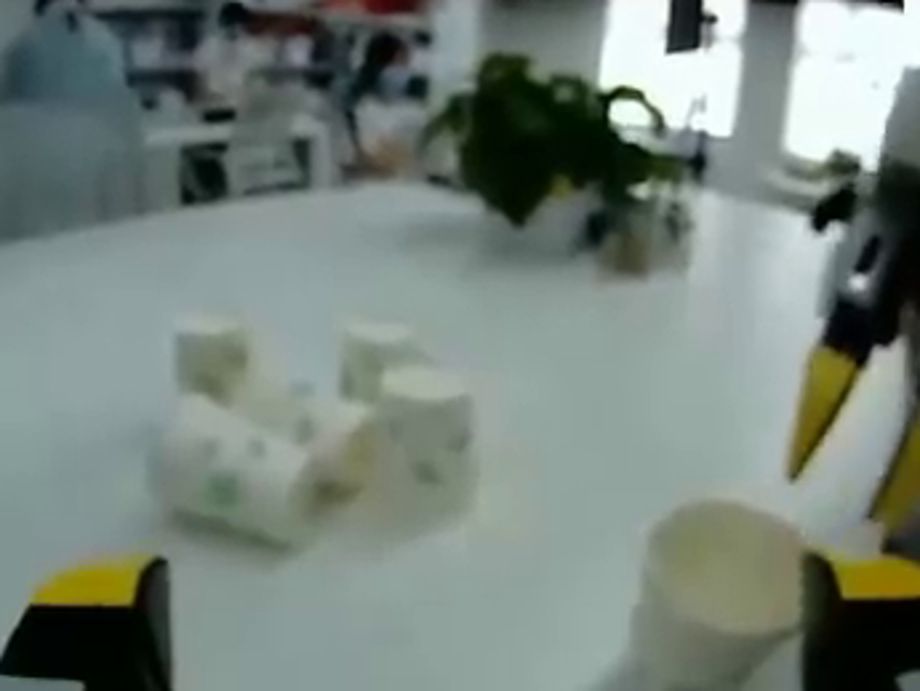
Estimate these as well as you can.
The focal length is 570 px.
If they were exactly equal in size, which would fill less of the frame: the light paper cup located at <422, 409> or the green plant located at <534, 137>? the green plant
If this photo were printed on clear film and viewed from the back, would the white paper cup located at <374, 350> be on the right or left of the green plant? right
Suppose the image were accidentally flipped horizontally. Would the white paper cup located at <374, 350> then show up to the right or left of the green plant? right
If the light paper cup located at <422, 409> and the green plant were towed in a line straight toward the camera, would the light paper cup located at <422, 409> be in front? yes
